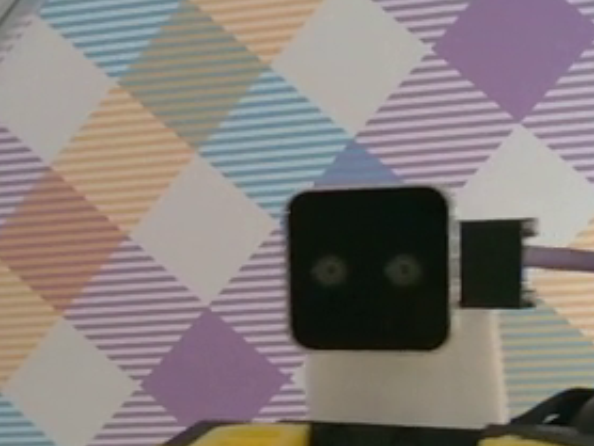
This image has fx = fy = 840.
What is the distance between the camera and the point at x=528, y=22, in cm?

66.6 cm.

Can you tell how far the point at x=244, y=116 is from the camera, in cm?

Maybe 67.9 cm.

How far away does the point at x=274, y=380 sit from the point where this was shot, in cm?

Depth: 67.5 cm.

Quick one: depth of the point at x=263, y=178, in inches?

I'd estimate 26.7 in.

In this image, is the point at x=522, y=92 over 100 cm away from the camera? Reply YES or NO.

NO

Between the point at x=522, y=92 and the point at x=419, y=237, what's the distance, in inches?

It's about 19.1 in.

